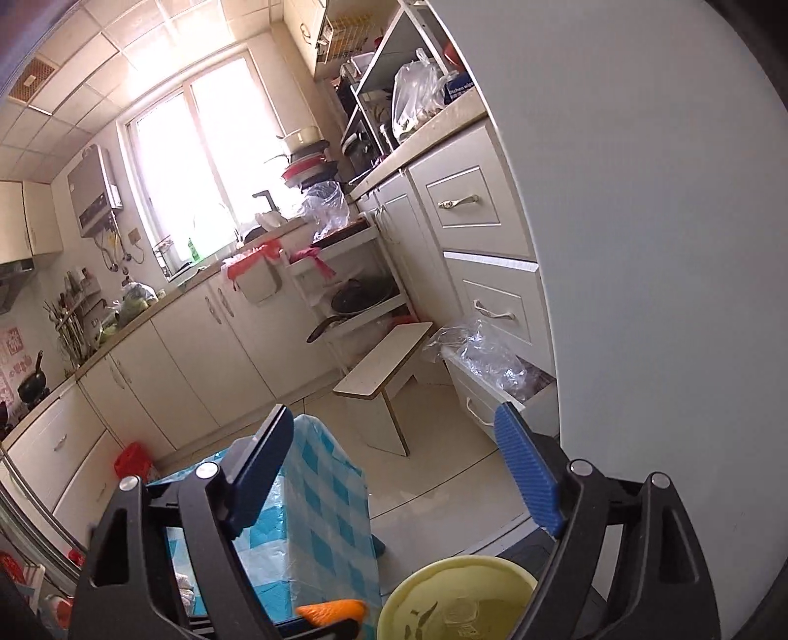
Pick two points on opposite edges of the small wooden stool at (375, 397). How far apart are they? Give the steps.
Physical size ≈ 37.5 cm
Edge pixels: (367, 444), (386, 336)
Size in the image = √((386 - 367)² + (444 - 336)²) = 110 px
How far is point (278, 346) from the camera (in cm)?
131.4
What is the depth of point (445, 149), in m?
0.446
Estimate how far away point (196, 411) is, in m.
1.282
